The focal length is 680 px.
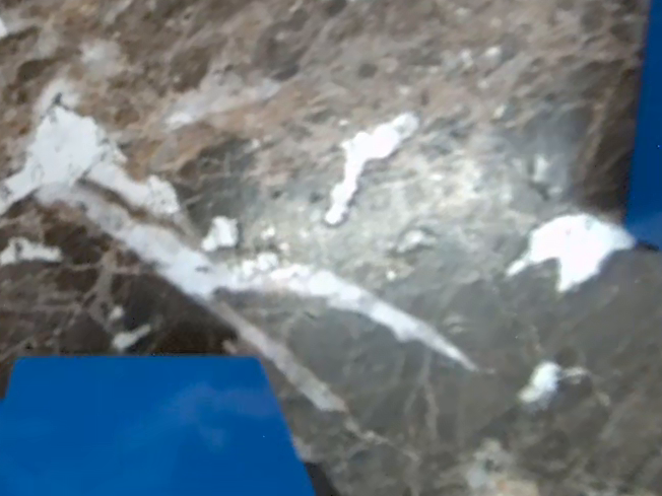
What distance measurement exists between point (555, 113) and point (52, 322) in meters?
0.086

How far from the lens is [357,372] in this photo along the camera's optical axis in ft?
0.412

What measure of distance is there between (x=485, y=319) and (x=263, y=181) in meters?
0.044

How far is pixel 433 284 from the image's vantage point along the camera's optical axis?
0.408 ft

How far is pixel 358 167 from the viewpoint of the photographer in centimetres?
11.4

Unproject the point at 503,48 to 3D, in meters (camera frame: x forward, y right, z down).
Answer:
(0.115, 0.025, -0.029)

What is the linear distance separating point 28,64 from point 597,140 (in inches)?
3.56

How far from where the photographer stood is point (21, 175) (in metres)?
0.097

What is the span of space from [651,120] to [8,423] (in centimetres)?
10.4

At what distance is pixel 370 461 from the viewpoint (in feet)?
0.432

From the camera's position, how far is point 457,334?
12.9cm

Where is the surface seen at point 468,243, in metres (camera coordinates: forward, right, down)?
(0.124, 0.020, -0.002)

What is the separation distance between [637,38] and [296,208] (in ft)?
0.191

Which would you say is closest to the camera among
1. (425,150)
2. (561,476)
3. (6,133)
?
(6,133)

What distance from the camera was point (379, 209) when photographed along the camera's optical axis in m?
0.117

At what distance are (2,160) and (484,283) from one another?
0.264ft

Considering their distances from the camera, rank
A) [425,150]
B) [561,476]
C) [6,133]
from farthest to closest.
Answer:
[561,476] → [425,150] → [6,133]

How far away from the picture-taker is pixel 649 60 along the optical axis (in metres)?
0.122

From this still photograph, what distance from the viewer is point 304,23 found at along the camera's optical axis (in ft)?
0.339

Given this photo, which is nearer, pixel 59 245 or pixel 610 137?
pixel 59 245

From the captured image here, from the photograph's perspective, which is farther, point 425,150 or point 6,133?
point 425,150

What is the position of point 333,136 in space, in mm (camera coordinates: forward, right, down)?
(111, 0, -16)
